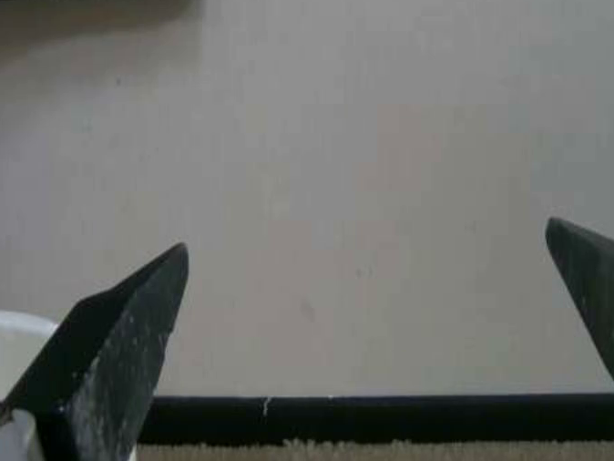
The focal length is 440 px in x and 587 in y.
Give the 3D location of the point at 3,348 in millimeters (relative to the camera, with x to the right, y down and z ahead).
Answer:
(-233, 68, 355)

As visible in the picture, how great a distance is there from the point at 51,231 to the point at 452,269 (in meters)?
0.49

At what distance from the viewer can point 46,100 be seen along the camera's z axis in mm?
479

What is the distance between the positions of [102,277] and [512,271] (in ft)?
1.69

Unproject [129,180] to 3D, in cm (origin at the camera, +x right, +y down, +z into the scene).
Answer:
(-20.1, -4.3, 51.3)

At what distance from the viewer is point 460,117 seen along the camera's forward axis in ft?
1.57

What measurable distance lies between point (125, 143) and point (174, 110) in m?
0.06

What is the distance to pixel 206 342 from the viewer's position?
597 mm

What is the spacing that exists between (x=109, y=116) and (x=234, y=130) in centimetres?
13.4

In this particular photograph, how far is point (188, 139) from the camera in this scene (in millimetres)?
494

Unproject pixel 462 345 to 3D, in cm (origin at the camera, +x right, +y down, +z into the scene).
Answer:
(21.3, 11.8, 59.7)

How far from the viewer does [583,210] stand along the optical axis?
20.46 inches

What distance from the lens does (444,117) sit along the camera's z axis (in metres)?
0.48

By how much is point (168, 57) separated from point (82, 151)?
0.433 feet

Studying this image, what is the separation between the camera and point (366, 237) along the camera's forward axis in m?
0.54

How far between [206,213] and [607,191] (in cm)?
48.3

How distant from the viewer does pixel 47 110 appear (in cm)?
48.3

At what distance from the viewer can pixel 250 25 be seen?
44.7 cm
